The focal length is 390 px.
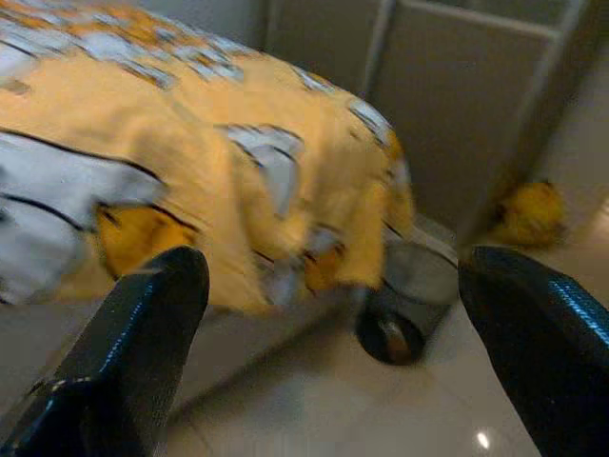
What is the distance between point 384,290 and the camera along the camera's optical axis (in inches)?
37.10

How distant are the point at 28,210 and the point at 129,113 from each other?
0.529 feet

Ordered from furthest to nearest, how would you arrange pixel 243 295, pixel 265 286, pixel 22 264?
1. pixel 265 286
2. pixel 243 295
3. pixel 22 264

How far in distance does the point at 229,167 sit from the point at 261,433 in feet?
1.951

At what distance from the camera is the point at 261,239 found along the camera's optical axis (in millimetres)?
560

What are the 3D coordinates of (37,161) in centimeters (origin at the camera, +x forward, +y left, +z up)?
(40.5, 28.1, 6.5)

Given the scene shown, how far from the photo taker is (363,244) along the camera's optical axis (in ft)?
2.776

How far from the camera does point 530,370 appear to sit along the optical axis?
0.250 feet

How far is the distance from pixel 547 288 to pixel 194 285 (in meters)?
0.076

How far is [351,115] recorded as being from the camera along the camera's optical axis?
0.779 metres

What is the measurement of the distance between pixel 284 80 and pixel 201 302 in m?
0.806

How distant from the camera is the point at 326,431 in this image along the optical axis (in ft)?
2.712

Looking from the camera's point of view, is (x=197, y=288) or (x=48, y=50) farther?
(x=48, y=50)

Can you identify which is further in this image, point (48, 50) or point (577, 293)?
point (48, 50)

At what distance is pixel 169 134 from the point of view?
0.484 meters

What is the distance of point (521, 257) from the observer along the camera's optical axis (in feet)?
0.283

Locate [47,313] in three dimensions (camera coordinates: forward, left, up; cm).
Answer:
(42.2, 28.3, -9.9)

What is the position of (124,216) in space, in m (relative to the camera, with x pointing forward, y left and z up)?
(0.462, 0.216, 0.008)

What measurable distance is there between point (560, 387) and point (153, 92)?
55.5cm

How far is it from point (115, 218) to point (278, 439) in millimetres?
597

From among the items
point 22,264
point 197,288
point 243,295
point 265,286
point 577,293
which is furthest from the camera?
point 265,286

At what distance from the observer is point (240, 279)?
1.663 feet
